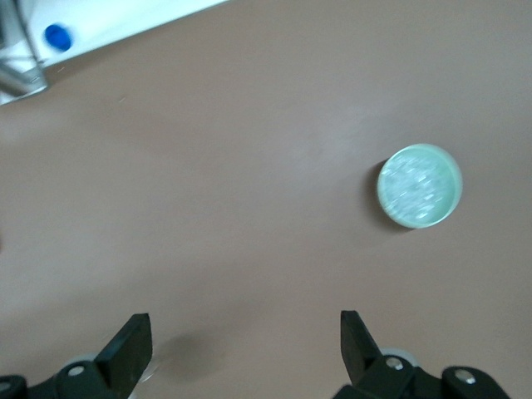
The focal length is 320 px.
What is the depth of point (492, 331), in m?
0.581
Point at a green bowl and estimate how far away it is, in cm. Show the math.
Pixel: (420, 180)
Endpoints: (397, 152), (442, 220)
Apparent span = √((442 - 397)² + (220 - 152)²) = 82 px
True span ≈ 13.5 cm
Depth = focal length · true span / apparent span = 320 · 13.5 / 82 = 52.7 cm
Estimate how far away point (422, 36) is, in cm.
58.3
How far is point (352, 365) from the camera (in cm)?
13.0
